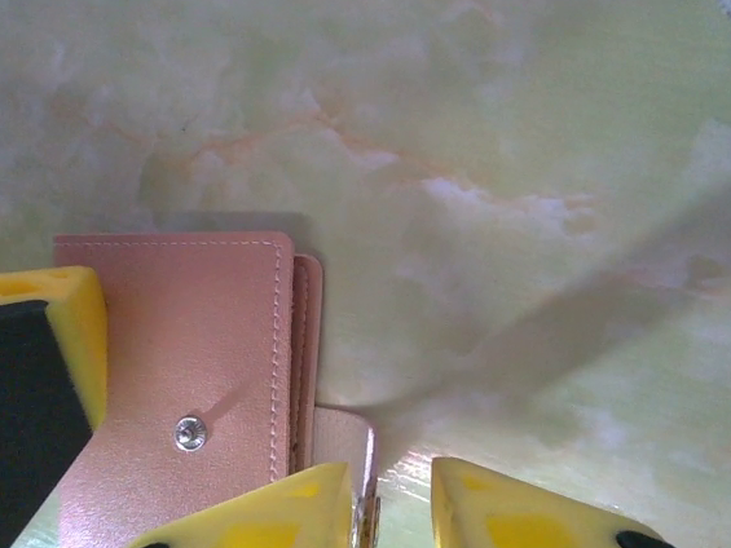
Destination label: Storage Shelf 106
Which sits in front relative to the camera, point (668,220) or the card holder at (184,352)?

point (668,220)

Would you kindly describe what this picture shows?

A pink wallet with a metal snap stud lies on a pale green, marble-patterned surface, with yellow gripper fingers at the lower edge and a yellow and black part at the left.

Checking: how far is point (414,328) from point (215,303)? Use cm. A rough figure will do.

5

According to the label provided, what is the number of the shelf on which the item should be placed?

Shelf 106

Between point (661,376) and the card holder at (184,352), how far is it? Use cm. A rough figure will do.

12

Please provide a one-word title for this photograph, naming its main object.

Wallet

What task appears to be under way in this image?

The gripper appears to be handling the fastening tab of a pink wallet.

